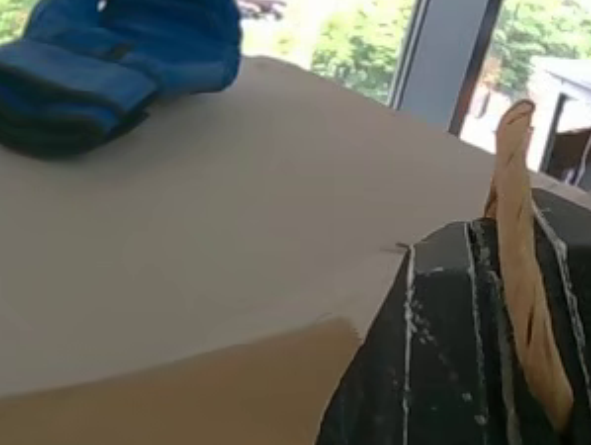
1. Straight-line distance, the tan paper strip at 522,285 to the spot at pixel 89,123? A rough figure will do.
Around 0.48m
2. depth from camera for the tan paper strip at 522,285
A rough figure will do.
Around 0.07m
3. What's the camera depth reading for the spot at pixel 508,402? A rough figure will do.
Around 0.06m
4. Please report the distance between the lens and the spot at pixel 4,145. A rough figure will do.
Around 0.51m
5. Could you estimate how far the spot at pixel 89,123 is from the camera? A rough figure will do.
Around 0.52m
